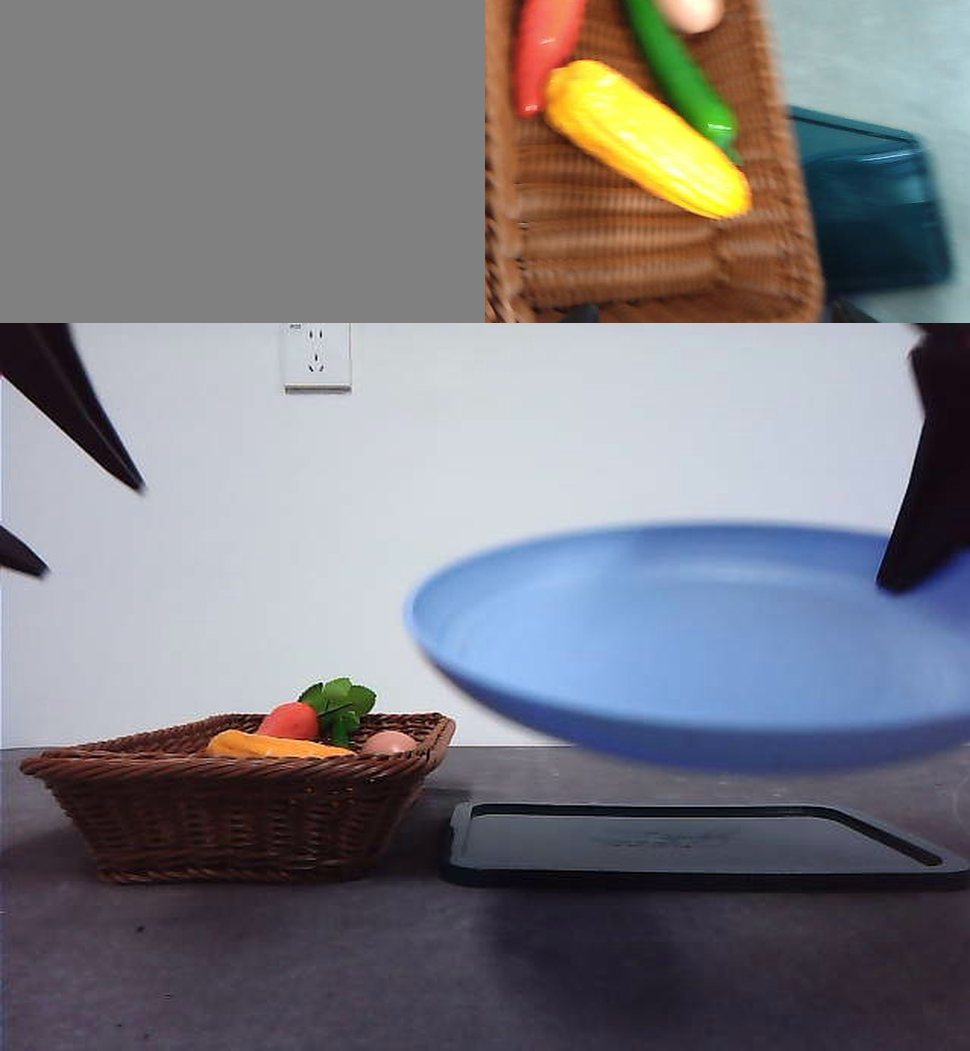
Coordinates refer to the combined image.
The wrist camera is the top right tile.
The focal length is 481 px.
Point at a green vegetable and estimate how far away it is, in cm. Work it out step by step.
Location: (677, 59)
Endpoints: (651, 69), (687, 49)
Apparent span = sqrt((687 - 651)^2 + (69 - 49)^2) = 41 px
True span: about 3.0 cm
Distance = focal length * true span / apparent span = 481 * 3.0 / 41 = 35.2 cm
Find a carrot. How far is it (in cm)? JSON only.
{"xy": [555, 17], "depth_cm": 26.6}
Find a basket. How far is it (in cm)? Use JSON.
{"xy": [497, 208], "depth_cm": 20.4}
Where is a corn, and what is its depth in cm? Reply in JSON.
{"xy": [647, 139], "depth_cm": 26.4}
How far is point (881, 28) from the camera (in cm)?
58.3
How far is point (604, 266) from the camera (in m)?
0.28
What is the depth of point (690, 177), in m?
0.28
